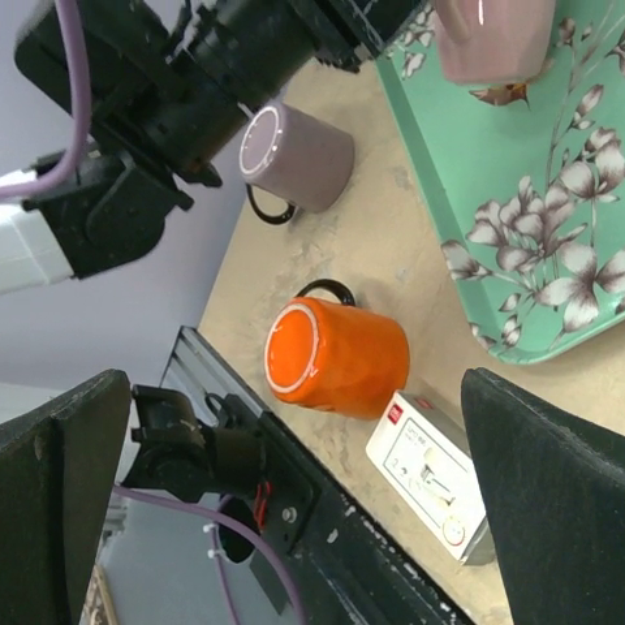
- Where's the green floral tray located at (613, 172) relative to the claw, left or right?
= right
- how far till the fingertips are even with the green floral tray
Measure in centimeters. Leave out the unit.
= 19.9
